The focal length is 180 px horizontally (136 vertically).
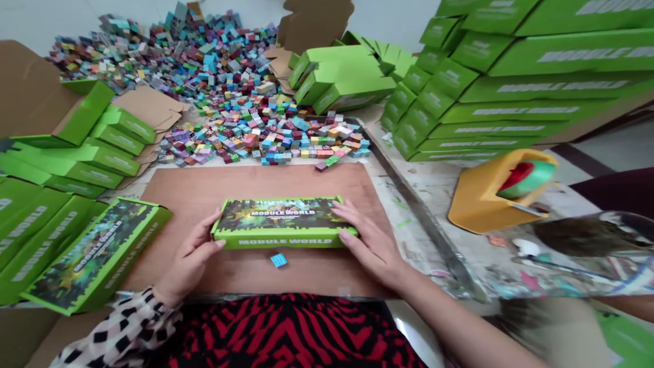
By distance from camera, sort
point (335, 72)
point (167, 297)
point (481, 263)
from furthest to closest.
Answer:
point (335, 72)
point (481, 263)
point (167, 297)

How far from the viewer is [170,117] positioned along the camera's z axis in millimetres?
405

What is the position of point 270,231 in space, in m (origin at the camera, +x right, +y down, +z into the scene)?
(-0.083, 0.095, 0.264)

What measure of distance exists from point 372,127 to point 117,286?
749 millimetres

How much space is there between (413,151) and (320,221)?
0.34 metres

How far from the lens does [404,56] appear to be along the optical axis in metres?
0.67

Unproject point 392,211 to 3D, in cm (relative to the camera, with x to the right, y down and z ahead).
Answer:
(12.0, 7.2, 44.0)

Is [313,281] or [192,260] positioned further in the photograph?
[313,281]

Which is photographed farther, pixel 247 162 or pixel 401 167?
pixel 401 167

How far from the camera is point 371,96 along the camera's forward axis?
0.58m

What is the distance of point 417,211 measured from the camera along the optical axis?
0.42 meters

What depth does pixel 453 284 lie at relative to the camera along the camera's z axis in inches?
14.89

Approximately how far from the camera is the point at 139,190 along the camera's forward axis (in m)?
0.32

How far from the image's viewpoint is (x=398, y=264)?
0.917 feet

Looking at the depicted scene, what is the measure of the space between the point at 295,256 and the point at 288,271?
0.105ft

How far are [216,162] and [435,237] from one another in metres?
0.50

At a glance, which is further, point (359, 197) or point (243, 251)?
point (359, 197)

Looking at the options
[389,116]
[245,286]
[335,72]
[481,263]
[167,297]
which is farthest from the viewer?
[389,116]

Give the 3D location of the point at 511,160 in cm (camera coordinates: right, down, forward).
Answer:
(31.1, -5.8, 45.8)

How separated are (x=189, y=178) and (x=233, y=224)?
23.3 cm

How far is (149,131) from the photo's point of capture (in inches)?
14.00

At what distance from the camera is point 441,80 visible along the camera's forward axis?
0.39 m

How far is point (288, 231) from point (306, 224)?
31 millimetres
